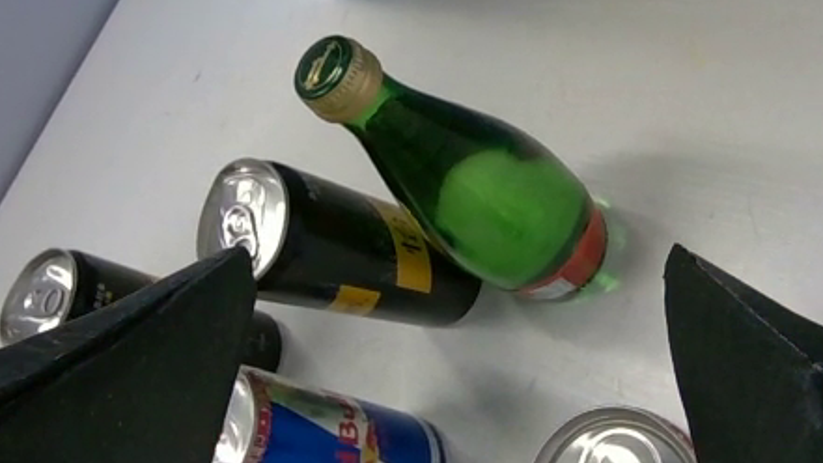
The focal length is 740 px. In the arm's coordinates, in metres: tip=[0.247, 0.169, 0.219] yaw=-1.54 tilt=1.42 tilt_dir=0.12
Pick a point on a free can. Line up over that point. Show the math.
Free can: at (299, 450)
Spot straight below the gripper: (734, 432)
Gap right in the picture ≈ -0.140 m
Gap up in the picture ≈ -0.011 m
Picture right, in the arm's axes = (cos(yaw), sin(yaw)) = (cos(-1.54), sin(-1.54)) = (0.031, -1.000)
Picture up, in the arm's axes = (-sin(yaw), cos(yaw)) = (1.000, 0.031)
Move = gap right × picture right + gap up × picture up = -0.140 × (0.031, -1.000) + (-0.011) × (1.000, 0.031) = (-0.015, 0.140) m
Target = tip + move = (0.247, 0.169) + (-0.015, 0.140) = (0.232, 0.309) m
Length of the move = √((-0.015)² + 0.140²) = 0.141 m
Lined up already (within 0.02 m)? 0.141 ≥ 0.02, so no
